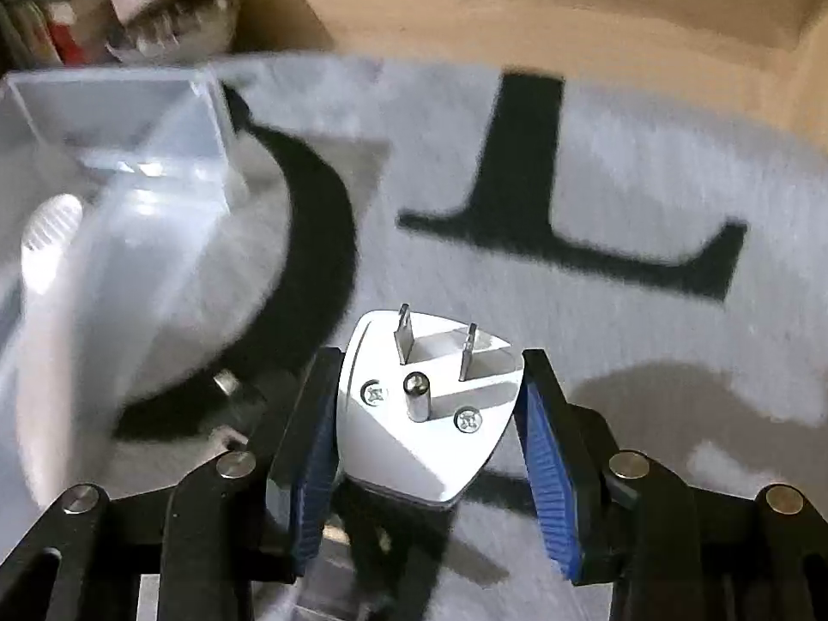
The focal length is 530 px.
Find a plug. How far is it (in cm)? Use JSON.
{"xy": [420, 432], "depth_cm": 10.2}
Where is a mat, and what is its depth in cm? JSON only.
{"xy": [699, 355], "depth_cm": 20.3}
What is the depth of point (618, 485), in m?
0.07
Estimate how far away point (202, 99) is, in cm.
21.7
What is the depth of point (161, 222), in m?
0.26
